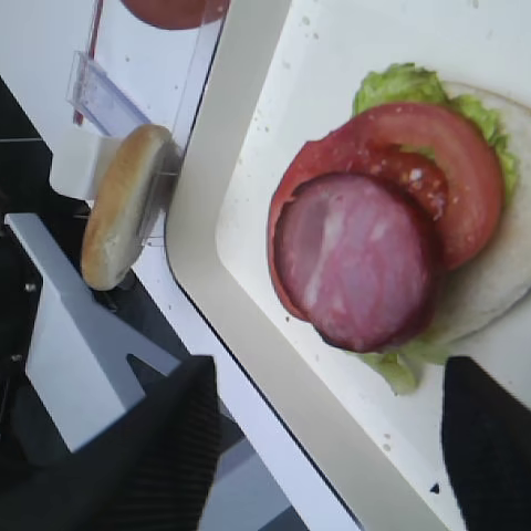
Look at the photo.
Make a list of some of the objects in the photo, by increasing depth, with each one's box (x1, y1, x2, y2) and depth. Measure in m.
red tomato slice: [268, 103, 503, 319]; 0.158 m
pink sausage slice: [274, 174, 440, 353]; 0.160 m
green lettuce leaf: [353, 63, 519, 205]; 0.176 m
green lettuce leaf: [356, 351, 418, 395]; 0.194 m
bread bun: [81, 125, 171, 291]; 0.239 m
clear plastic holder: [67, 0, 223, 244]; 0.365 m

